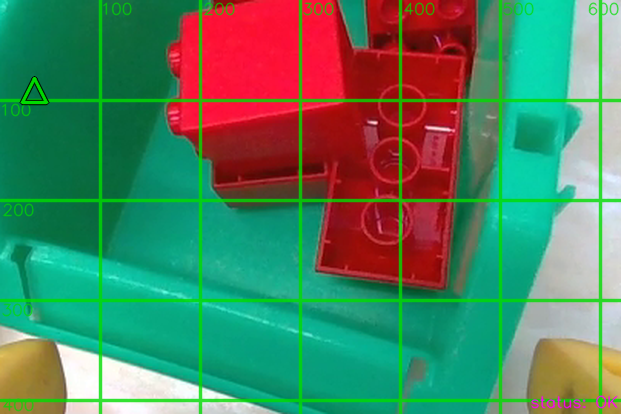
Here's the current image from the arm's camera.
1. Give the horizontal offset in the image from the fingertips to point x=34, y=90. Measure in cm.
Close to 6.0 cm left.
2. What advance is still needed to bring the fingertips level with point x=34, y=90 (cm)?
I'd say 6.2 cm.
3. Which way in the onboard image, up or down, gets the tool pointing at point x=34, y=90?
Go up to aim at point x=34, y=90.
